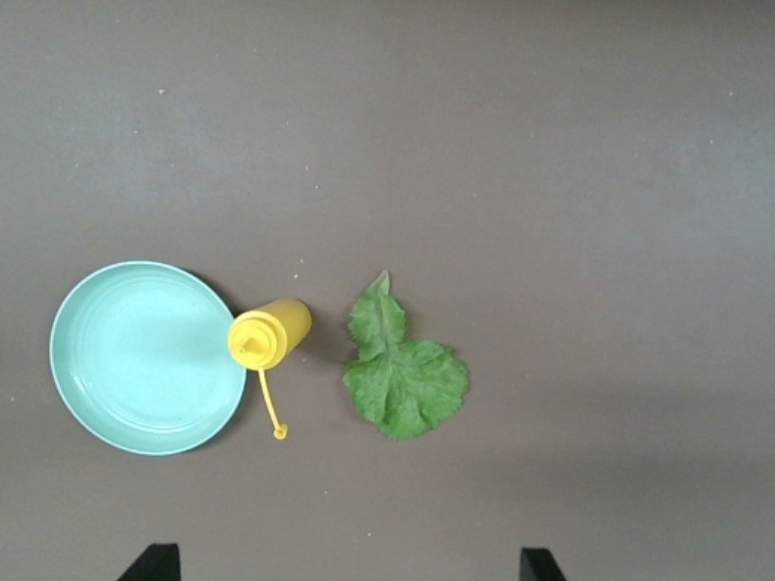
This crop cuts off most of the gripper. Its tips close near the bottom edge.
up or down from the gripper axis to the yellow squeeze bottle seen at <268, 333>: Up.
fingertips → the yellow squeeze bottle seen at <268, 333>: 30.1 cm.
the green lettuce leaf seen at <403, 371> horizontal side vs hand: Right.
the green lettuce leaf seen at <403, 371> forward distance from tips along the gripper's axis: 42.7 cm.
